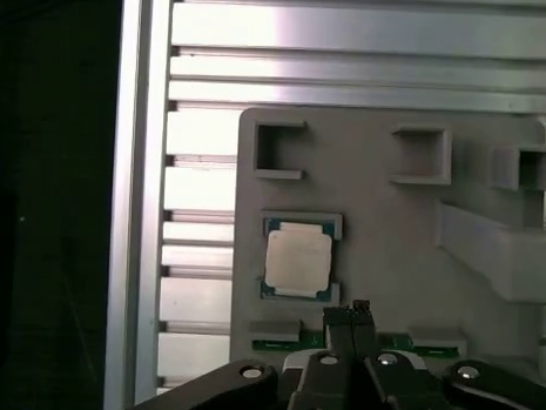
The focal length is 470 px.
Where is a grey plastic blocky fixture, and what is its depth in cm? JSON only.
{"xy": [525, 262], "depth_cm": 18.9}
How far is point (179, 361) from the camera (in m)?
0.333
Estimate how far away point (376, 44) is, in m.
0.340
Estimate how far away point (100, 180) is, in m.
1.183
